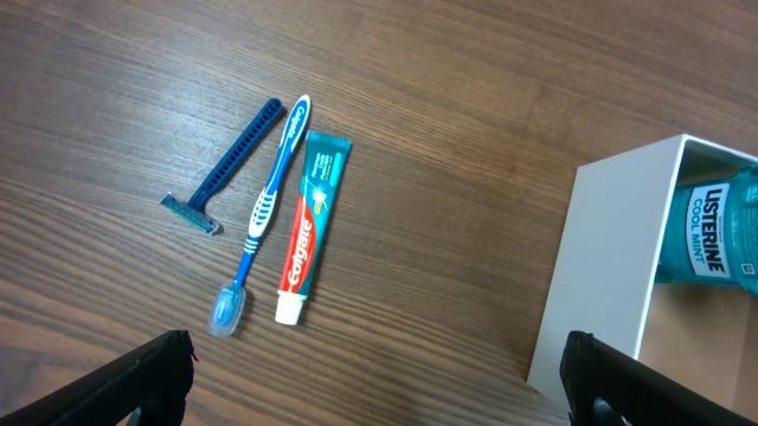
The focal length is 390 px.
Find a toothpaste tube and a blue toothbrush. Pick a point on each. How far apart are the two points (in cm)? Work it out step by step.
Toothpaste tube: at (327, 148), depth ≈ 29.5 cm
Blue toothbrush: at (230, 299), depth ≈ 27.1 cm
Difference across the image ≈ 12.9 cm
Depth difference = 29.5 - 27.1 = 2.4 cm
Straight-line distance = √(difference across the image² + depth difference²) = √(12.9² + 2.4²) = 13.1 cm
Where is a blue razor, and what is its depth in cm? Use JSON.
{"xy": [191, 208], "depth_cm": 27.7}
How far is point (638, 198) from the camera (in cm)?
24.1
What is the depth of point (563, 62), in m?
0.33
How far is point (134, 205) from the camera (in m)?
0.28
